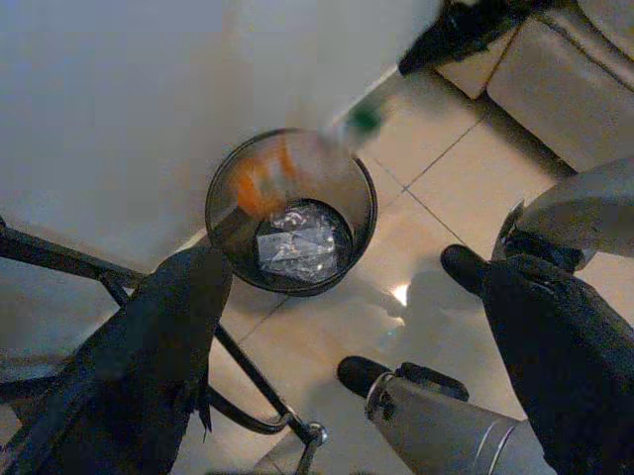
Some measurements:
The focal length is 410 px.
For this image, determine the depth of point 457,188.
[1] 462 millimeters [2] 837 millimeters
[2] 837 millimeters

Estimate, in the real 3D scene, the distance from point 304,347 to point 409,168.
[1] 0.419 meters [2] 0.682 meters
[1] 0.419 meters

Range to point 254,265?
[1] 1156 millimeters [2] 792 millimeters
[2] 792 millimeters

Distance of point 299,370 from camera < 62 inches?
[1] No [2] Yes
[2] Yes

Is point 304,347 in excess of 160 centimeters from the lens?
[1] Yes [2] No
[2] No

